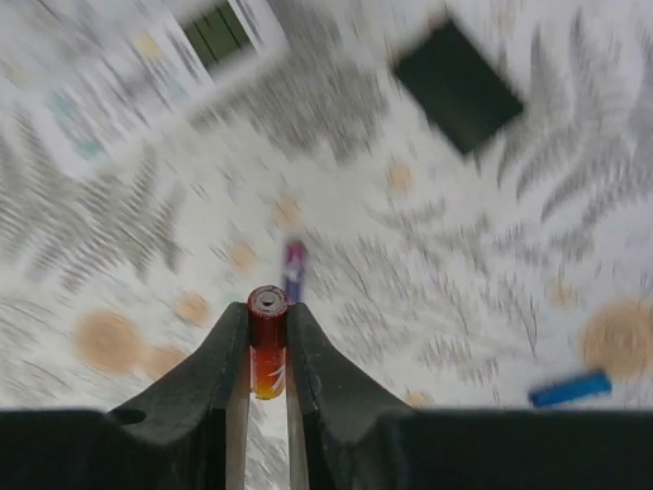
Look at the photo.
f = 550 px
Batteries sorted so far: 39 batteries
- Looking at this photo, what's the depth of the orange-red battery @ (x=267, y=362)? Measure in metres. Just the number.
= 0.147
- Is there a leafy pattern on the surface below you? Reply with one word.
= Yes
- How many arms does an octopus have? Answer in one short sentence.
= An octopus has eight arms.
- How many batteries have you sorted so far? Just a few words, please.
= 39 batteries
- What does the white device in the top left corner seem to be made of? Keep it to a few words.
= Plastic, it seems
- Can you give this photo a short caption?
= Gripper holding a small battery-like cylinder
